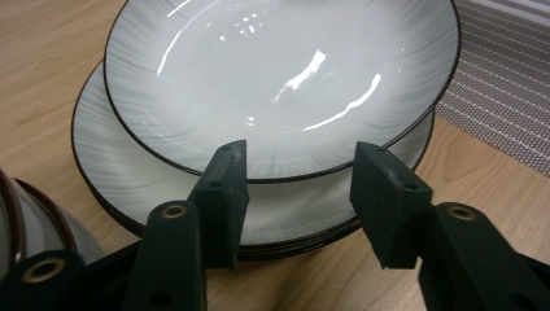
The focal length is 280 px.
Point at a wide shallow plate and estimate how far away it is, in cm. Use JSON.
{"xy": [304, 77], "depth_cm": 18.1}
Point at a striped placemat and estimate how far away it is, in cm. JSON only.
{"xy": [496, 101], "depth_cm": 18.3}
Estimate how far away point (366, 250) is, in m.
0.13
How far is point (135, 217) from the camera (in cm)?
10.4
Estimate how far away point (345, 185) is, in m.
0.13
